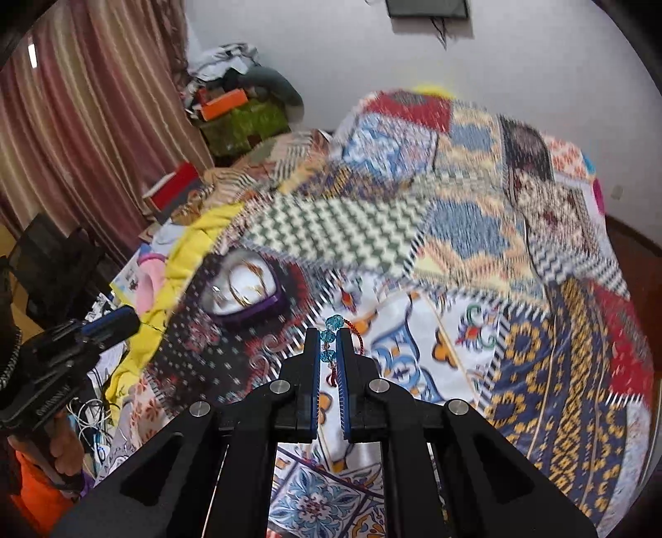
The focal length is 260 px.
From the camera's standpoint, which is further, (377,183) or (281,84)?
(281,84)

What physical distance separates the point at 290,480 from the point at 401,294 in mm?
206

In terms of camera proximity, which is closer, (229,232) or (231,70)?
(229,232)

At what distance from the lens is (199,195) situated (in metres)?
0.834

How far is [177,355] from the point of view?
310mm

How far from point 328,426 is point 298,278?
0.181 m

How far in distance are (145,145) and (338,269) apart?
1.743 m

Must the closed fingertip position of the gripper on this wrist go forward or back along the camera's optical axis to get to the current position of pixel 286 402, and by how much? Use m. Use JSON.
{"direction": "back", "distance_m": 0.055}

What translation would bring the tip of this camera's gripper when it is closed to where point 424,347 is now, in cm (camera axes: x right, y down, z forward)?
(9.4, 3.3, 9.1)

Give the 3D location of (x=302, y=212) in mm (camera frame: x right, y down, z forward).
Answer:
(-29, -90, 368)

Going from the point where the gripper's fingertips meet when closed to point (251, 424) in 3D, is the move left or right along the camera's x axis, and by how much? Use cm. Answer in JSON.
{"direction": "left", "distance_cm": 2.1}

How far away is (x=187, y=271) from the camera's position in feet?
1.520

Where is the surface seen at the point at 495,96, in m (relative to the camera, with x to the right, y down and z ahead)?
(0.877, -0.898, 0.834)

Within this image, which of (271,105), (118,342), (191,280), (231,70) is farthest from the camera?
(271,105)

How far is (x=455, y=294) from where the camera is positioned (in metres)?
0.227

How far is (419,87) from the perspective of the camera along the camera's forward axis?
3.391 ft

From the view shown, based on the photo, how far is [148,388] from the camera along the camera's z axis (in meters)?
0.280

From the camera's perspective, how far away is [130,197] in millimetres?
1266

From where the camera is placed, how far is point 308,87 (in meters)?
1.322

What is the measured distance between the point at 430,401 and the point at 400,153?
0.521 metres

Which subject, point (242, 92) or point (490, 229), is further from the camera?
point (242, 92)

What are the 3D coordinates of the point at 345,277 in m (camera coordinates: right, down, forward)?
(0.025, 0.005, 0.287)

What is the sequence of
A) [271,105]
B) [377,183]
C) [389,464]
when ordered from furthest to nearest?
1. [271,105]
2. [377,183]
3. [389,464]

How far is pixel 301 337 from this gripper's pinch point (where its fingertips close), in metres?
0.139

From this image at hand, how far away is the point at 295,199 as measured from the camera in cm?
43.2

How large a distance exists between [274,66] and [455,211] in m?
1.661

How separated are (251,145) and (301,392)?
131.6 centimetres
